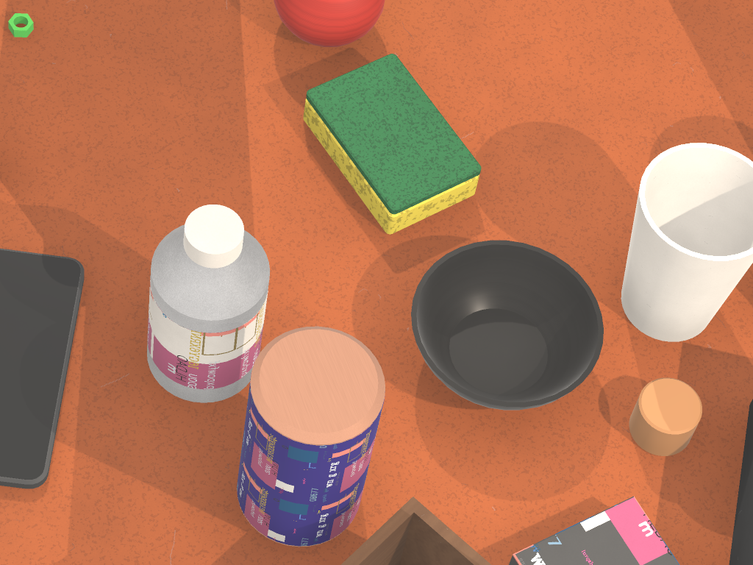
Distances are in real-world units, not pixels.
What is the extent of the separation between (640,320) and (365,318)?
15.5 centimetres

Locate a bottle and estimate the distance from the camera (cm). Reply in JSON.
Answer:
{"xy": [207, 306], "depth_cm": 112.8}

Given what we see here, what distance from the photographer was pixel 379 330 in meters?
1.240

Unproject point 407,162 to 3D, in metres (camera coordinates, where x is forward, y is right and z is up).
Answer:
(1.269, 0.018, 0.068)

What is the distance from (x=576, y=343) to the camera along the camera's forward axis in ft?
4.031

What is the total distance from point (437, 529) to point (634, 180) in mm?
307

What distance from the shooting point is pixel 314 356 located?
3.559ft

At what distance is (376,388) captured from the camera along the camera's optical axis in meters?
1.079

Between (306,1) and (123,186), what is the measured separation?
15.2 cm

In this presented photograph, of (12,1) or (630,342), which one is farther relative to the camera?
(12,1)

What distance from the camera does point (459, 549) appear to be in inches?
43.19

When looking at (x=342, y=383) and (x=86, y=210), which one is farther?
(x=86, y=210)

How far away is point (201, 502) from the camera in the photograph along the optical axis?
117.1 cm

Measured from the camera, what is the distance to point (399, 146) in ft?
4.183

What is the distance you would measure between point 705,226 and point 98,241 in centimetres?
34.2

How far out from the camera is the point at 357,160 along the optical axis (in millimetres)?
1267

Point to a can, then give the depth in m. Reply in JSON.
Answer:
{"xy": [309, 435], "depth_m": 1.063}

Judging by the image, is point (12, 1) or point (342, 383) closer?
point (342, 383)

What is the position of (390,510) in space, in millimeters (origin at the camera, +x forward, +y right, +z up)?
(1181, 8, -121)
